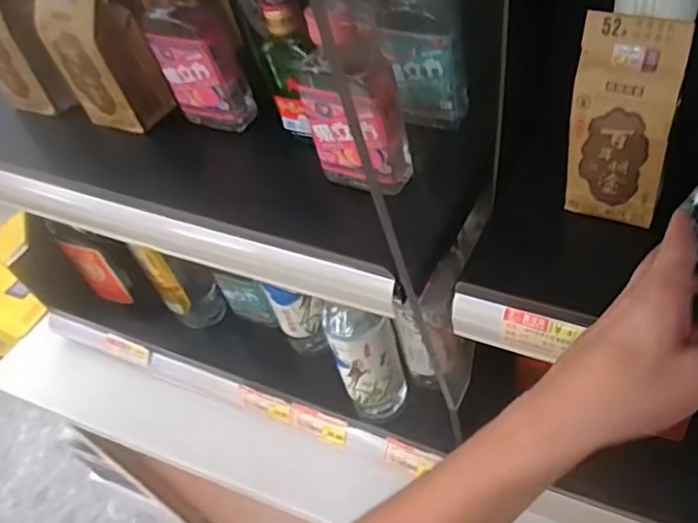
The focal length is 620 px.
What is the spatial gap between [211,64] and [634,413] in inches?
17.54

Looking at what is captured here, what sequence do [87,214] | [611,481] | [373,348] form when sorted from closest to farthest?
[373,348] < [87,214] < [611,481]

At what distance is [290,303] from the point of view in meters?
0.69

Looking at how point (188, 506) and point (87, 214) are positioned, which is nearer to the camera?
point (87, 214)

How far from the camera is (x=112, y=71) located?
1.946 feet

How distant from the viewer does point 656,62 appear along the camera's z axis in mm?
361

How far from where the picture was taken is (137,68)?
60.8 centimetres

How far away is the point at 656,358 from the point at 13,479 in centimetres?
170.8

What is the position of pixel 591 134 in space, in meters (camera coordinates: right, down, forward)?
(0.168, -0.088, 0.401)

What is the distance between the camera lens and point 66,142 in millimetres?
691

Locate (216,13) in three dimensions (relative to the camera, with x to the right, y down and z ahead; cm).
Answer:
(-13.5, -26.5, 68.8)

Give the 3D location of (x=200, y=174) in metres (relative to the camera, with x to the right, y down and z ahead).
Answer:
(-0.142, -0.088, 0.654)

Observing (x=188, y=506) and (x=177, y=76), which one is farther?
(x=188, y=506)

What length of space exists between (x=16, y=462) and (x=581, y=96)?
1.68m

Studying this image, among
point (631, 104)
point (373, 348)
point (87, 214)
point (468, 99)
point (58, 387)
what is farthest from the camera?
point (58, 387)

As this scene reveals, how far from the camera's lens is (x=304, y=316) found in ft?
2.36

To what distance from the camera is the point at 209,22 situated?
54.6 cm

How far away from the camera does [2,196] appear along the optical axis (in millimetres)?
655

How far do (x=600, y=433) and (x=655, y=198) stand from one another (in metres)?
0.22

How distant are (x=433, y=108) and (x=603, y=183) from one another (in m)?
0.17

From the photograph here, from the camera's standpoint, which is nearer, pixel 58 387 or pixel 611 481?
pixel 611 481

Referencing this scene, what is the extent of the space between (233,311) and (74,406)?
21.6 cm

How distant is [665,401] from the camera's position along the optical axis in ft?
0.85
